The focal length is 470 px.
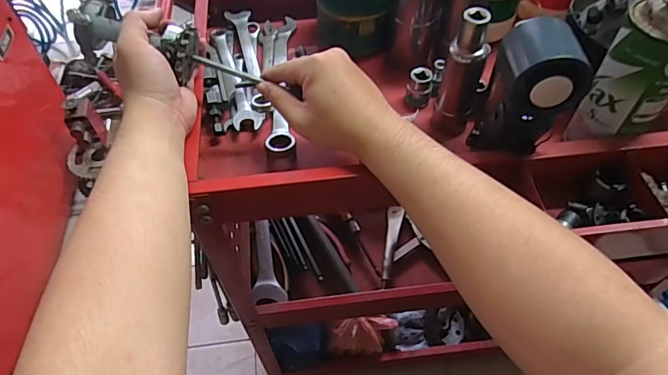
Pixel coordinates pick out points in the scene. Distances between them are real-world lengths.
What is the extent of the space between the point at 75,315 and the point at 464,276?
0.836 feet

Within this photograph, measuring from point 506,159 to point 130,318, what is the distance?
1.122ft

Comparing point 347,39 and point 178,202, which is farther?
point 347,39

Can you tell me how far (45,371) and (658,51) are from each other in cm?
48.8

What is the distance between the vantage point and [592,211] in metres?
0.444

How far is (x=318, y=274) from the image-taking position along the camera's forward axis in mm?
725

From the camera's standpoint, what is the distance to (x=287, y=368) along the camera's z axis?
35.87 inches

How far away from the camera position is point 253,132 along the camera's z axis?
538mm

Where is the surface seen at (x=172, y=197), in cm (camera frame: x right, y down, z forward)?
(-12.8, 0.7, 36.7)

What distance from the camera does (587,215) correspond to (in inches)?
17.55

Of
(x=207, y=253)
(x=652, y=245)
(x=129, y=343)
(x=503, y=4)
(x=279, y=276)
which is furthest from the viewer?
(x=652, y=245)

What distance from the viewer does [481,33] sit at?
452 mm

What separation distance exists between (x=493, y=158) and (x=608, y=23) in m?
0.185

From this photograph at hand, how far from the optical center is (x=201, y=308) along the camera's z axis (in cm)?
108.3

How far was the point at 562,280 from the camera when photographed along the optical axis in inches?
11.80

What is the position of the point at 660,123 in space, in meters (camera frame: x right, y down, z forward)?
(0.362, -0.071, 0.530)

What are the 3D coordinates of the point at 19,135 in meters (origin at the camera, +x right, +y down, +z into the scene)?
(-0.861, -0.142, 1.261)

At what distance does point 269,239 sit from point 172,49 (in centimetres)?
38.8

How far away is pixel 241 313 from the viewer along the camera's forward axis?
646 millimetres

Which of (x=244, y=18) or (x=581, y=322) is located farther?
(x=244, y=18)

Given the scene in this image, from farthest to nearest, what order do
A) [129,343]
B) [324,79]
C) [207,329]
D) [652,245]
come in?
[652,245]
[207,329]
[324,79]
[129,343]

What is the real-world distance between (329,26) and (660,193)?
0.413 metres
